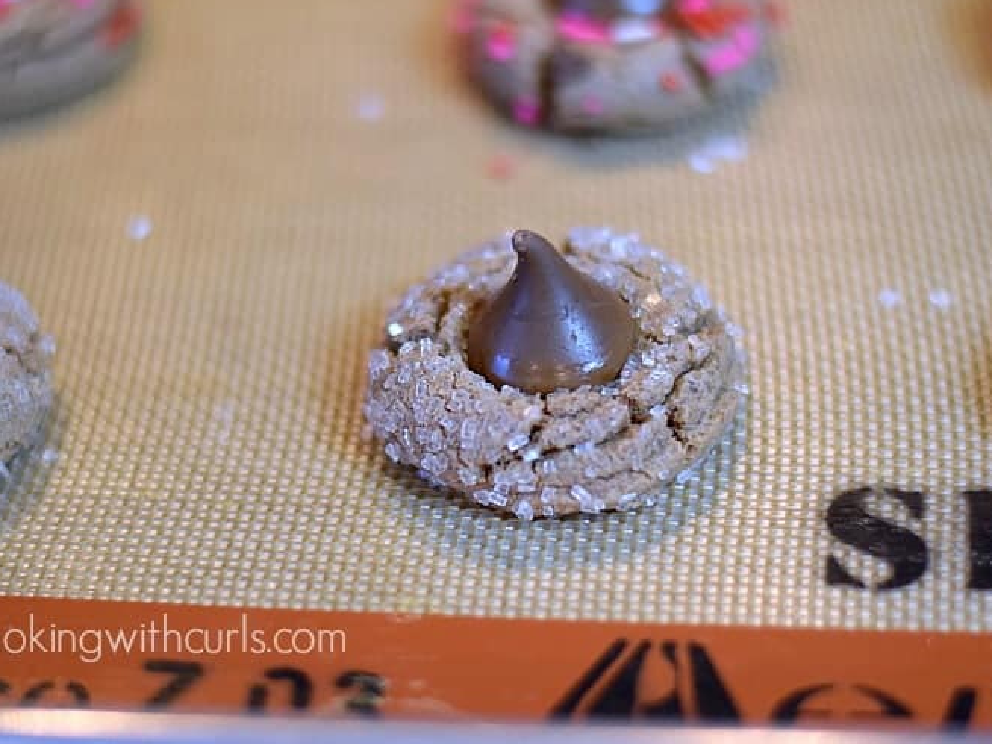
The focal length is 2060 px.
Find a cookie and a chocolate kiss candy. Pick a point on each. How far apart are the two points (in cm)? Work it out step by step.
Cookie: at (556, 375), depth ≈ 27.2 cm
Chocolate kiss candy: at (550, 326), depth ≈ 27.0 cm
Gap in the image plane ≈ 0.6 cm
Depth gap = 27.2 - 27.0 = 0.2 cm
Total distance = √(gap in the image plane² + depth gap²) = √(0.6² + 0.2²) = 0.6 cm
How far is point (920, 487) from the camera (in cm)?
27.6
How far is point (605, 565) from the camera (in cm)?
27.0
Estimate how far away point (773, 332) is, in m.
0.301
